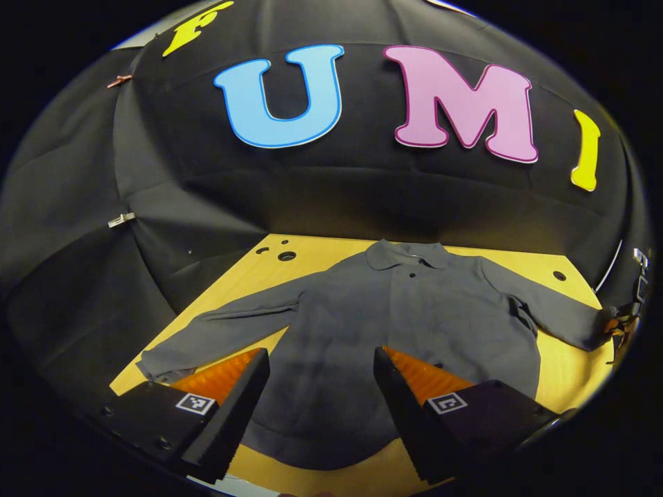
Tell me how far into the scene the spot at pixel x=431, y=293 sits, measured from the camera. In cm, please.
Around 41.6 cm

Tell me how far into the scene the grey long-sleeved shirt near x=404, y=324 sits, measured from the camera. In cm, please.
Around 34.9 cm

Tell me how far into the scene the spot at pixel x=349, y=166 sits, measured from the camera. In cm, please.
Around 48.3 cm

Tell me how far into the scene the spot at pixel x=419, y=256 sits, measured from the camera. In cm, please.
Around 54.7 cm

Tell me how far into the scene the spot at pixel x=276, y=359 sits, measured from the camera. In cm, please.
Around 30.7 cm

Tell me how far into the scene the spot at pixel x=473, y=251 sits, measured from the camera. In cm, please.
Around 56.0 cm

